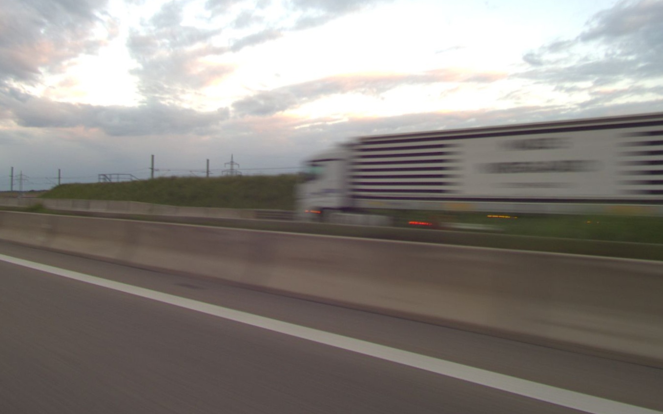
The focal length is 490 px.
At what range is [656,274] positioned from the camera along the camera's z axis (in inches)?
177

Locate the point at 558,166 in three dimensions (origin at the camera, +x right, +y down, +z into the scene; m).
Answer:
(6.99, -1.27, 16.12)

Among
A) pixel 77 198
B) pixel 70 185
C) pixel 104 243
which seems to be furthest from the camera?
pixel 70 185

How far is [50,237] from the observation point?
11.1 metres

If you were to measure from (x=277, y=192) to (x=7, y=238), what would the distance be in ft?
84.6

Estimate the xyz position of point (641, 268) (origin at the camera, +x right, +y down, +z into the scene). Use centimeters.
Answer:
(260, 49, 452)

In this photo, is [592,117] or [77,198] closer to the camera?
[592,117]

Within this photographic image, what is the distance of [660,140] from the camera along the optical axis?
14.8m

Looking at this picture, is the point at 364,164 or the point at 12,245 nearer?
the point at 12,245

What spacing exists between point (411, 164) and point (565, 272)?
1425 centimetres

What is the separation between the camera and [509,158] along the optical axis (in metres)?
17.0

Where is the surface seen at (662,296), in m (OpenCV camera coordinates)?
(2.71, 0.71, 4.46)

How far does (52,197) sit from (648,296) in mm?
66309

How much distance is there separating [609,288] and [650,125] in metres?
12.5

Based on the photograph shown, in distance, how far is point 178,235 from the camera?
8.17m

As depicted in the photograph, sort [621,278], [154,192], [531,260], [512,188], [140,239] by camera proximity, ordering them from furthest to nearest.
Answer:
[154,192], [512,188], [140,239], [531,260], [621,278]

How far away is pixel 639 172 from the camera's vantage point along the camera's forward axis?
15026 mm

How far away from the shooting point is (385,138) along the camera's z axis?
19587mm

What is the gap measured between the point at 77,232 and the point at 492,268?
8.82 meters

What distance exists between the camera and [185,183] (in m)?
46.1

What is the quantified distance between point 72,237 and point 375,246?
25.3ft

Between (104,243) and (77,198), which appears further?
(77,198)

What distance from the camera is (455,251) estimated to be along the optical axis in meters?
5.44
